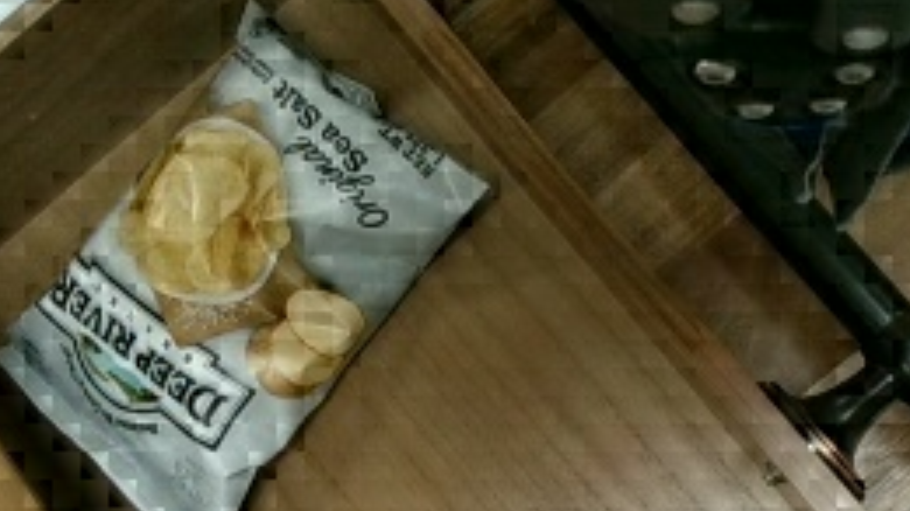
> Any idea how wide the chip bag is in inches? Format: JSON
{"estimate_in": 4.1}
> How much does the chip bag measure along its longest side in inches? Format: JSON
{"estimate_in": 6.9}
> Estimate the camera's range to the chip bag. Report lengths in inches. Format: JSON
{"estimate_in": 15.7}
